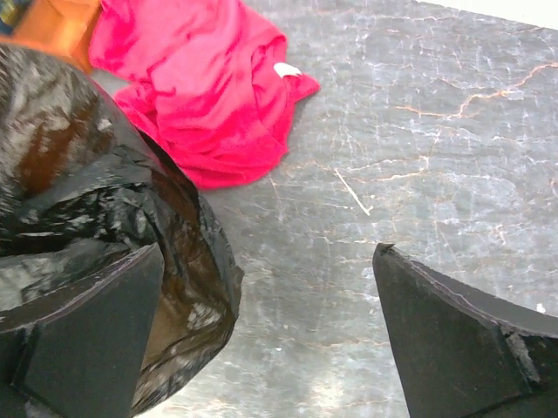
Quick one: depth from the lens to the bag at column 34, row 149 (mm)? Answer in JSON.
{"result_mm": 227}
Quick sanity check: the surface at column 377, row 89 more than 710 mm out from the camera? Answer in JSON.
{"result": false}
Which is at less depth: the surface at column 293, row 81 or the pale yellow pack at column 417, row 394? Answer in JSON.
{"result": null}
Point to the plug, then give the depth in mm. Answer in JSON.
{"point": null, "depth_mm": null}
